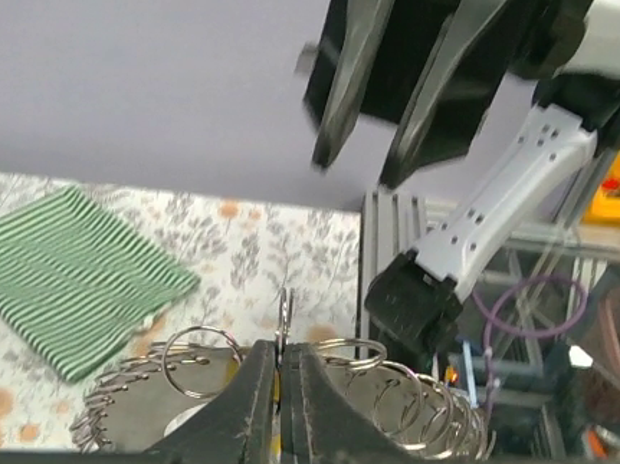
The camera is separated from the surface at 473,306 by 71.2cm.
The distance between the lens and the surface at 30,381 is 56.7cm.
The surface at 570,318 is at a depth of 71.5cm.
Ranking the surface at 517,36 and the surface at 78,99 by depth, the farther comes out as the surface at 78,99.
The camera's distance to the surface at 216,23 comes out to 72.4cm.
